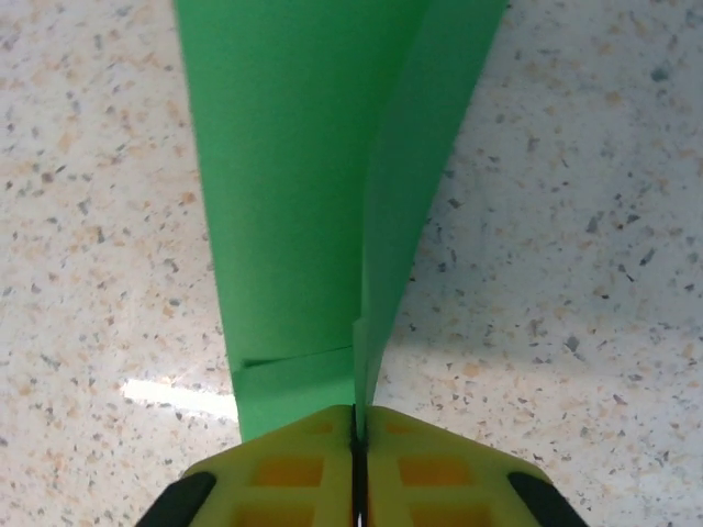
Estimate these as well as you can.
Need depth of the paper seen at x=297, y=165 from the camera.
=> About 10.8 centimetres.
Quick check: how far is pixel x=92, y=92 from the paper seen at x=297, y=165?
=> About 5.8 centimetres.
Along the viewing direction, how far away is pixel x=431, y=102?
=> About 10.3 centimetres.
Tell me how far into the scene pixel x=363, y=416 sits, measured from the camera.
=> About 8.1 centimetres.
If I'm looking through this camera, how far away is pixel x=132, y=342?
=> About 12.5 centimetres.
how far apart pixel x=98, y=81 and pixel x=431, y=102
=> About 8.6 centimetres.
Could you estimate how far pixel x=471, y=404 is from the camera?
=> About 11.9 centimetres.
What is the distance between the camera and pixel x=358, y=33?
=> About 10.1 centimetres.
